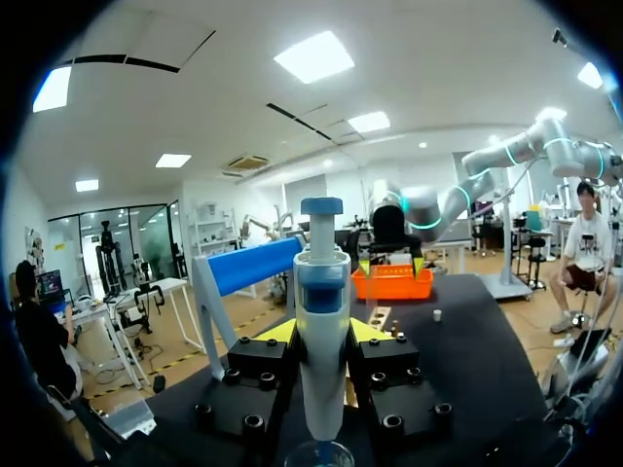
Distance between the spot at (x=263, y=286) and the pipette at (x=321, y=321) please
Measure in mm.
Looks like 3918 mm.
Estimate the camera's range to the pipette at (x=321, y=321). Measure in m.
Estimated at 0.090 m.
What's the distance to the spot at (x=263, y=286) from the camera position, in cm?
Estimated at 376.6 cm.
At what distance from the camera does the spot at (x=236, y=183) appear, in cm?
526.6 cm, roughly.
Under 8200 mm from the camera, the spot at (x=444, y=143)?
yep
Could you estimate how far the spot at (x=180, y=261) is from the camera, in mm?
Its depth is about 4898 mm.
